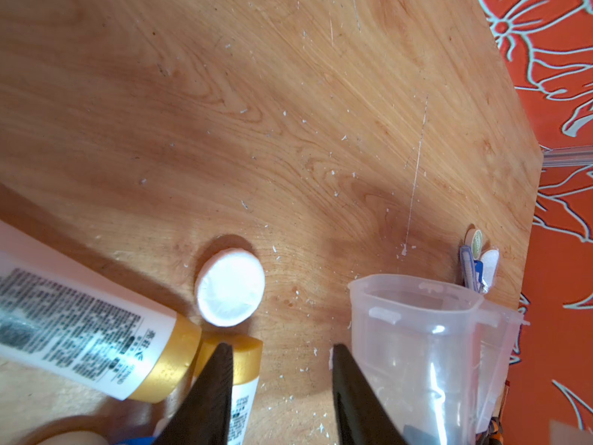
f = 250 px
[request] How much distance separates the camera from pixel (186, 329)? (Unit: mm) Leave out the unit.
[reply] 137
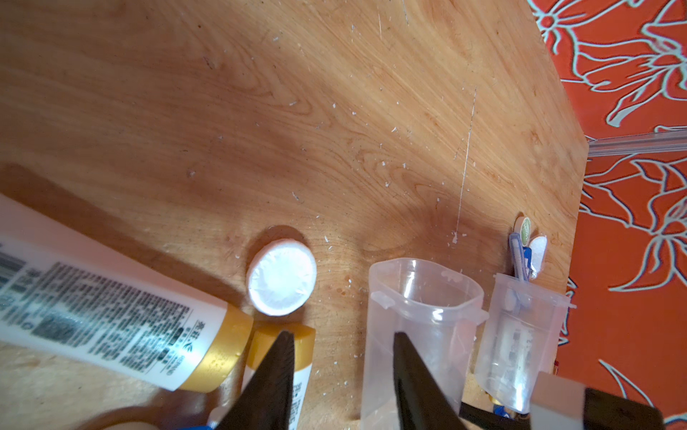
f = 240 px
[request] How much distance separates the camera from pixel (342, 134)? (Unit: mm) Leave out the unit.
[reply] 186
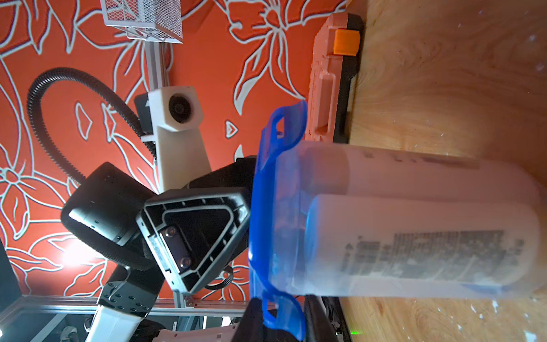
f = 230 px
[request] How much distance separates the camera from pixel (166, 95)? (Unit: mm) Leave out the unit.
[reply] 183
